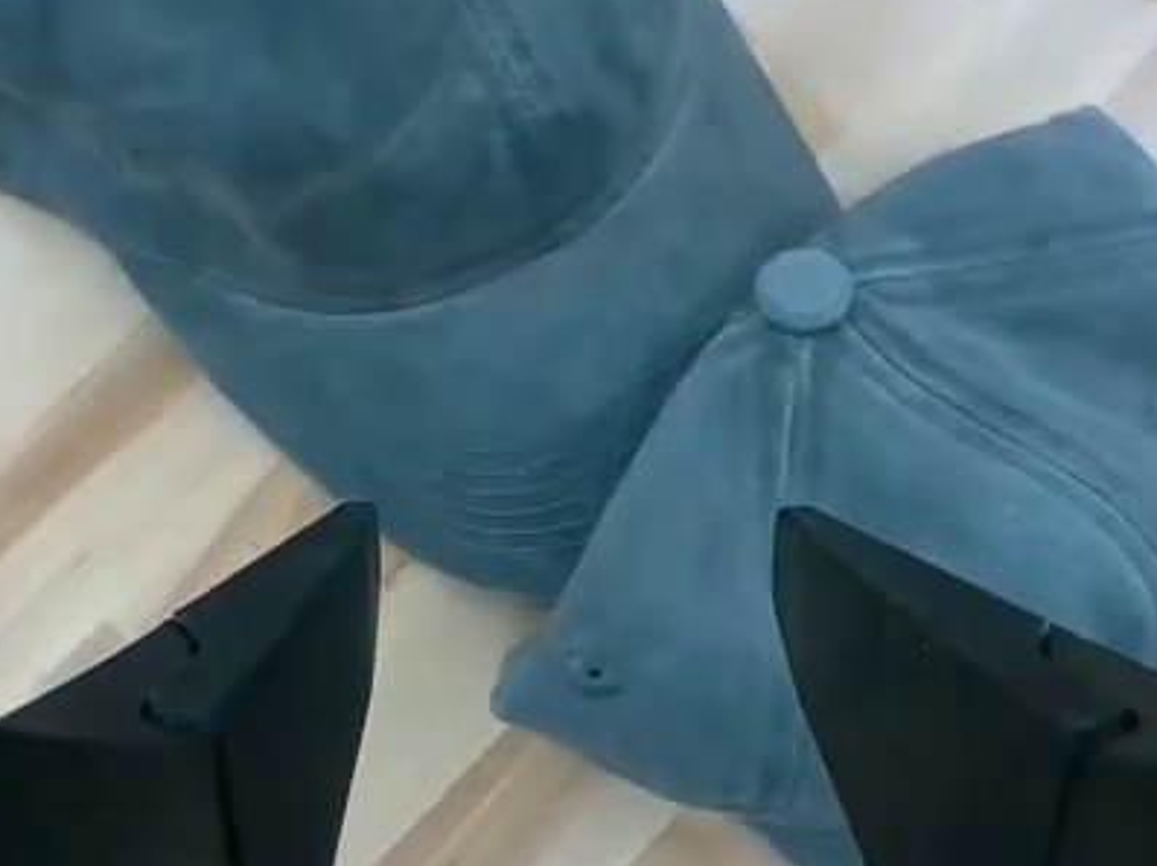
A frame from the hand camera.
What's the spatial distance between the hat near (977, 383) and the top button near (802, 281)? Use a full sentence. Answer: The top button near (802, 281) lies at a distance from the hat near (977, 383) of about 3.6 centimeters.
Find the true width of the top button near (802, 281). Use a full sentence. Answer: Side to side, the width of the top button near (802, 281) is about 1.7 centimeters.
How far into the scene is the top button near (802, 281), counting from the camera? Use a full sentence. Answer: Along the camera's viewing axis, the top button near (802, 281) is 16.7 centimeters out.
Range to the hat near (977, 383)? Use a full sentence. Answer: Relative to the camera, the hat near (977, 383) sits at a depth of 16.7 centimeters.
